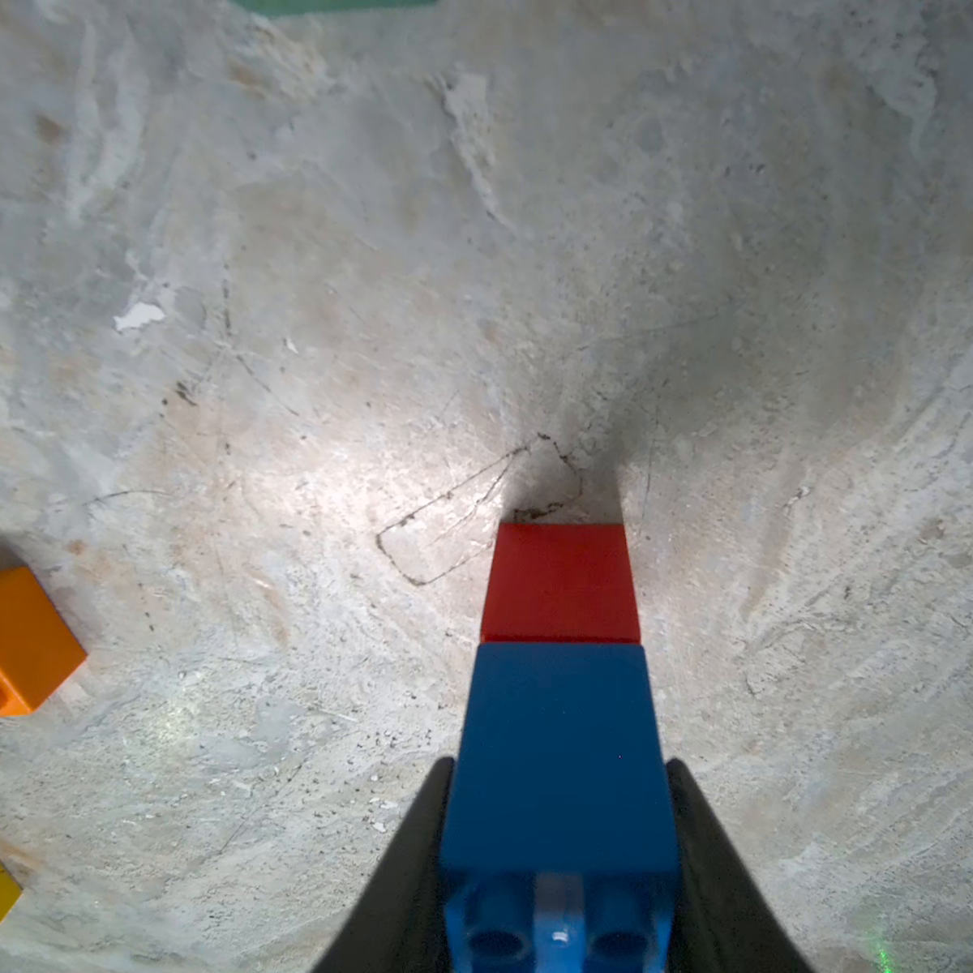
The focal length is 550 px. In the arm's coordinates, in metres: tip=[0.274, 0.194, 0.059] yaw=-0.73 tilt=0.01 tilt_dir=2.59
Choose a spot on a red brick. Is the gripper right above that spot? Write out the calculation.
Red brick: at (559, 581)
Going straight down, the gripper lands at: (556, 792)
Error right in the image ~ 0.000 m
Error up in the image ~ 0.016 m
Image right, in the arm's axes = (cos(yaw), sin(yaw)) = (cos(-0.73), sin(-0.73)) = (0.745, -0.667)
Image up, in the arm's axes = (-sin(yaw), cos(yaw)) = (0.667, 0.745)
Move = error right * image right + error up * image up = 0.000 * (0.745, -0.667) + 0.016 * (0.667, 0.745) = (0.011, 0.012) m
Goal = tip + move = (0.274, 0.194) + (0.011, 0.012) = (0.285, 0.206) m
Distance to move = sqrt(0.011**2 + 0.012**2) = 0.016 m
Lined up (within 0.02 m)? 0.016 < 0.02, so yes
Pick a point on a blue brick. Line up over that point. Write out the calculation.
Blue brick: at (556, 715)
Going straight down, the gripper lands at: (556, 792)
Error right in the image ~ 0.000 m
Error up in the image ~ 0.016 m
Image right, in the arm's axes = (cos(yaw), sin(yaw)) = (cos(-0.73), sin(-0.73)) = (0.745, -0.667)
Image up, in the arm's axes = (-sin(yaw), cos(yaw)) = (0.667, 0.745)
Move = error right * image right + error up * image up = 0.000 * (0.745, -0.667) + 0.016 * (0.667, 0.745) = (0.011, 0.012) m
Goal = tip + move = (0.274, 0.194) + (0.011, 0.012) = (0.285, 0.206) m
Distance to move = sqrt(0.011**2 + 0.012**2) = 0.016 m
Lined up before moving (within 0.02 m)? 0.016 < 0.02, so yes
